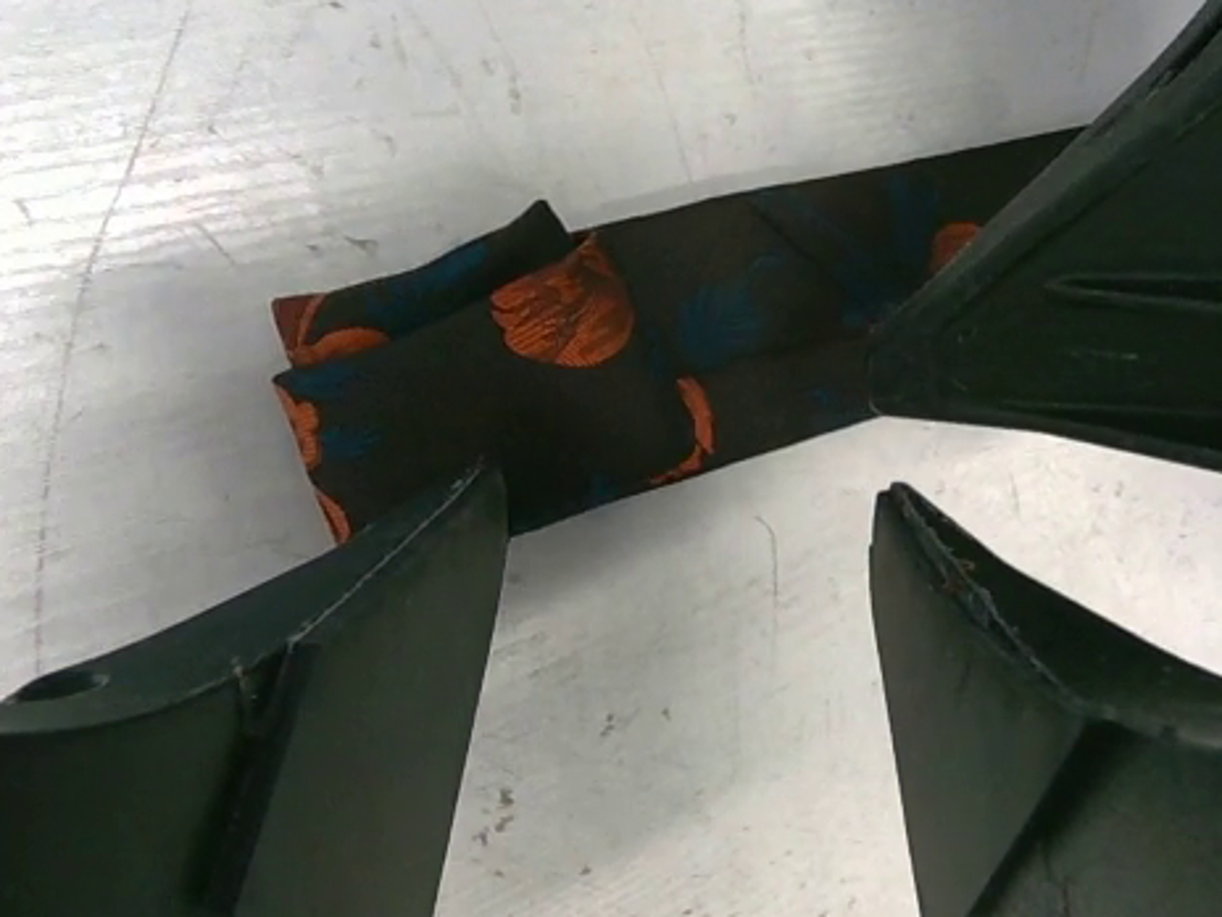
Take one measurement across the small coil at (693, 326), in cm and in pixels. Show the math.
Actual size ≈ 5.1 cm
Opposite edges: (656, 211), (737, 459)
Apparent size = sqrt((737 - 656)^2 + (459 - 211)^2) = 261 px
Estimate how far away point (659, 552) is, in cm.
20.5
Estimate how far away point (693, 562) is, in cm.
20.9
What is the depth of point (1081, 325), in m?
0.15
